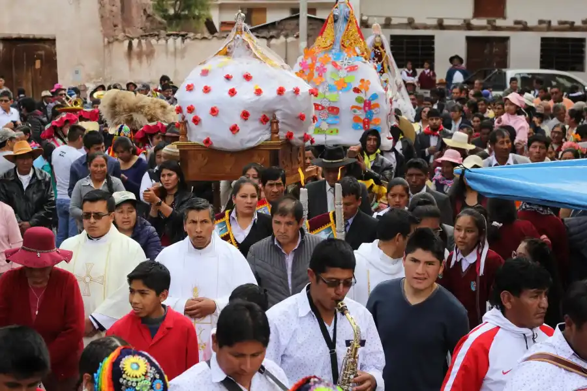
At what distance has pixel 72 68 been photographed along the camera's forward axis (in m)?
25.8

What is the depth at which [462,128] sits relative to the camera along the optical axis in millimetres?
13789

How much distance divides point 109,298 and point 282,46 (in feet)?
63.5

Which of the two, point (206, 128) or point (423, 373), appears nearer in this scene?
point (423, 373)

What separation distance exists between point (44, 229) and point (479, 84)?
55.2ft

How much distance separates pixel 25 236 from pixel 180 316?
1.14 metres

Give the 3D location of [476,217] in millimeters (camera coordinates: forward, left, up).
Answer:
(6348, -1215, -149)

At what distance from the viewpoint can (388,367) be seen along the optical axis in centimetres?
519

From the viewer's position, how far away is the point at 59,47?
25828 mm

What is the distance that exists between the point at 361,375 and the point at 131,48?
22081 mm

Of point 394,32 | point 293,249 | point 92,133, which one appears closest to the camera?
point 293,249

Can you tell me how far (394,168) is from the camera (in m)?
11.2

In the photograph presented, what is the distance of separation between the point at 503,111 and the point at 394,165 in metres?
4.78

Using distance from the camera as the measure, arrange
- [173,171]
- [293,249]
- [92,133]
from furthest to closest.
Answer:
[92,133] → [173,171] → [293,249]

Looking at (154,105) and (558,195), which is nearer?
(558,195)

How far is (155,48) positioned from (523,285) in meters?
21.6

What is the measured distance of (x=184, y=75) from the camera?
25031mm

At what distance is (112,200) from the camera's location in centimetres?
642

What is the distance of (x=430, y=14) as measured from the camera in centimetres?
3066

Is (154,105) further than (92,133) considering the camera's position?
Yes

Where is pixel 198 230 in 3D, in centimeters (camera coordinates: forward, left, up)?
(586, 58, -21)

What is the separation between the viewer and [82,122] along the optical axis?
12953mm

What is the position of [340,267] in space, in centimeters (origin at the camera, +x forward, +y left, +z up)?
(432, -21, -33)
